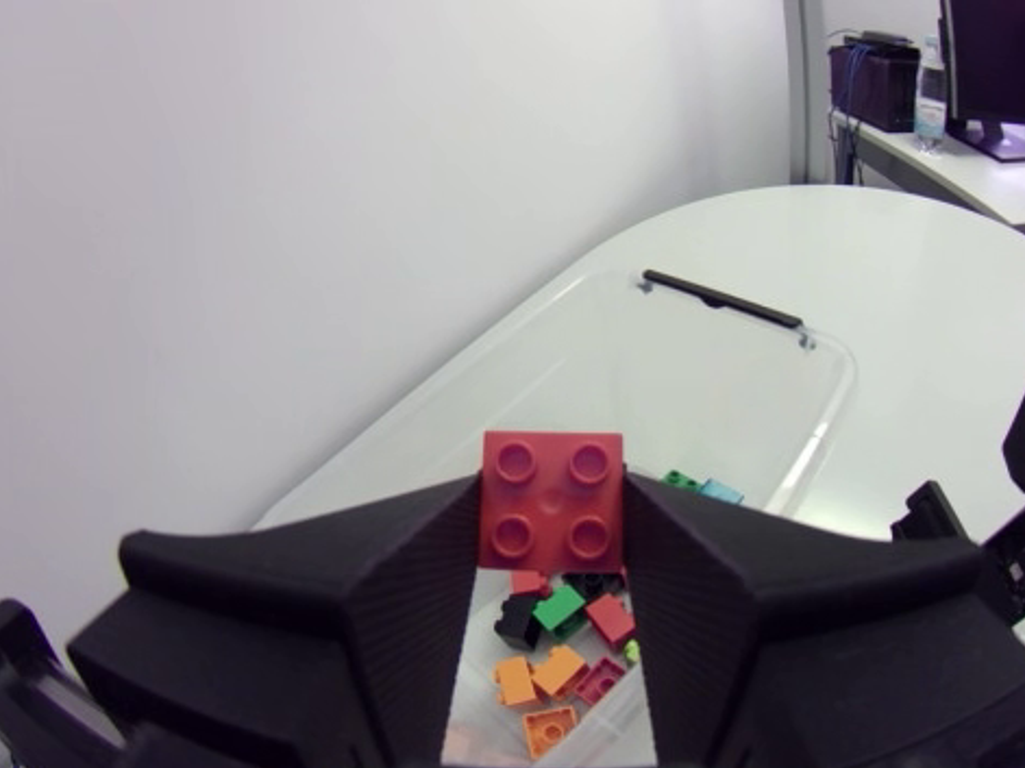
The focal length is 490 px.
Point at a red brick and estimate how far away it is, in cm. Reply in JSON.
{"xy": [553, 501], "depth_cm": 10.0}
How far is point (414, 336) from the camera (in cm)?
54.9
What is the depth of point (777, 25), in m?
0.995
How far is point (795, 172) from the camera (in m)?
0.792
